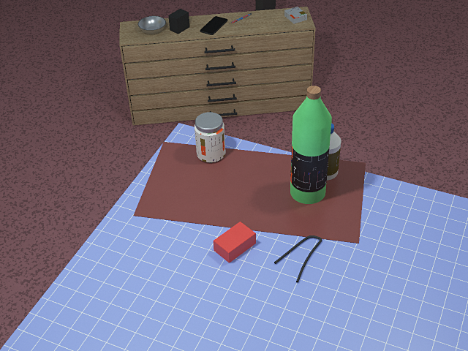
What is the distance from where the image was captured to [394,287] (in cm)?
151.3

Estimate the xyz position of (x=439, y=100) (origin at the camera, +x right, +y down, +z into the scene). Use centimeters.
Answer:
(99.3, -36.2, 336.0)

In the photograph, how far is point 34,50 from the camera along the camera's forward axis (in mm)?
3791

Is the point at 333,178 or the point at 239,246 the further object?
the point at 333,178

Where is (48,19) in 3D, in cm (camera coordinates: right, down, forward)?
(-107.4, -90.5, 403.4)

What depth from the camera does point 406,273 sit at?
60.63 inches

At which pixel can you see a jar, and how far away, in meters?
[210,137], 1.759 meters

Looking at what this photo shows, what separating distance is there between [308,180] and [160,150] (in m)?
0.44

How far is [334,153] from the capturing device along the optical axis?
5.601 feet

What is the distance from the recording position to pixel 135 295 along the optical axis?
59.74 inches

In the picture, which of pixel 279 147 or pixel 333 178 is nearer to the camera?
pixel 333 178

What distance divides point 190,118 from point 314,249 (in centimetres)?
179.1

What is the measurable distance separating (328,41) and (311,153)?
7.578 feet

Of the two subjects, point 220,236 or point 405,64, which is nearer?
point 220,236

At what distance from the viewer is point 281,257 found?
62.02 inches

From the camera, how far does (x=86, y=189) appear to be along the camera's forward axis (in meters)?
2.98

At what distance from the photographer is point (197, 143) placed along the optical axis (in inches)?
70.67

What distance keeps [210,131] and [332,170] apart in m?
0.32
